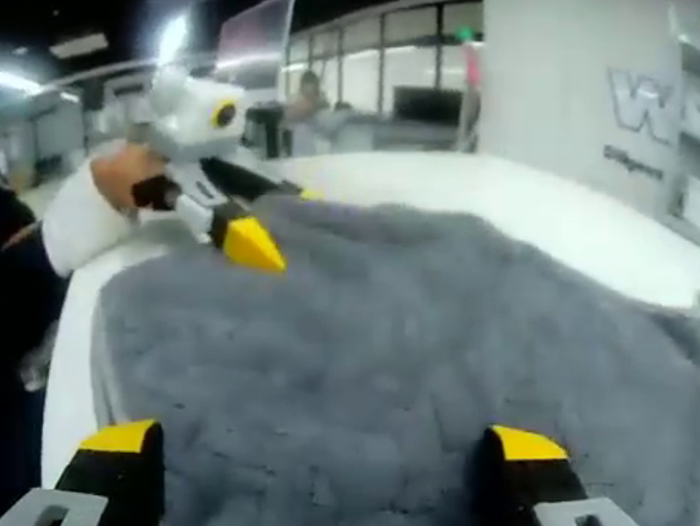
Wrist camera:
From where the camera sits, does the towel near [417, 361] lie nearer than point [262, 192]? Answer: Yep.
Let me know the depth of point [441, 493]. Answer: ~8.5 cm.
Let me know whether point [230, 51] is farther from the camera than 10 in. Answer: Yep.
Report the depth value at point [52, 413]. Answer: ~9.5 cm.
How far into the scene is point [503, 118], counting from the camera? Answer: ~239.7 cm.
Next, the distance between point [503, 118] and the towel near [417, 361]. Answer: ~291.4 cm.
